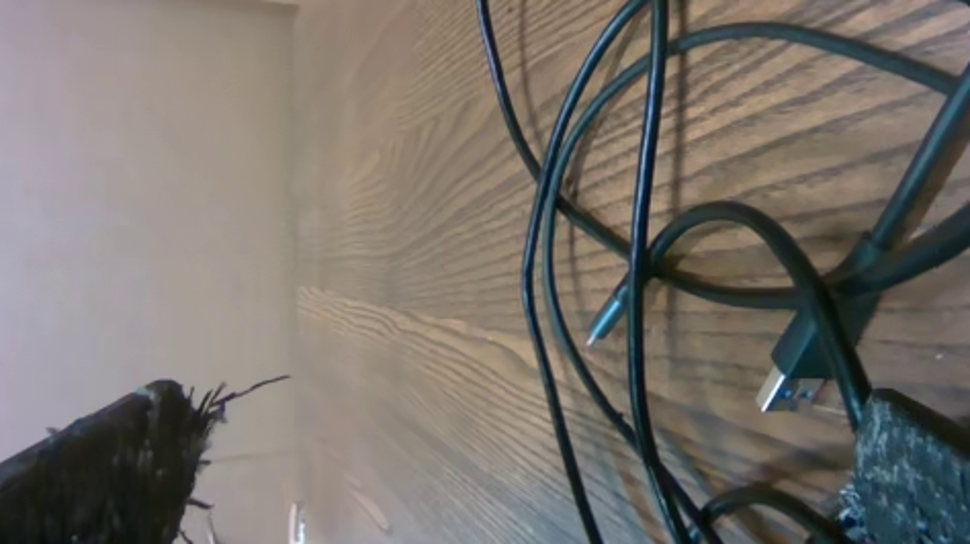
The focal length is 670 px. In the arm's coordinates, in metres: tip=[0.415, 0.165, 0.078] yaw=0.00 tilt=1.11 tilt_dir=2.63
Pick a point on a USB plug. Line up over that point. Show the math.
USB plug: at (786, 381)
Where the gripper would land: (909, 350)
Gap right in the picture ~ -0.025 m
Gap up in the picture ~ -0.012 m
Picture right, in the arm's axes = (cos(yaw), sin(yaw)) = (cos(0.00), sin(0.00)) = (1.000, 0.000)
Picture up, in the arm's axes = (-sin(yaw), cos(yaw)) = (0.000, 1.000)
Move = gap right * picture right + gap up * picture up = -0.025 * (1.000, 0.000) + (-0.012) * (0.000, 1.000) = (-0.025, -0.012) m
Target = tip + move = (0.415, 0.165) + (-0.025, -0.012) = (0.390, 0.153) m
Distance to move = sqrt((-0.025)**2 + (-0.012)**2) = 0.028 m
Already lined up (within 0.02 m)? 0.028 >= 0.02, so no
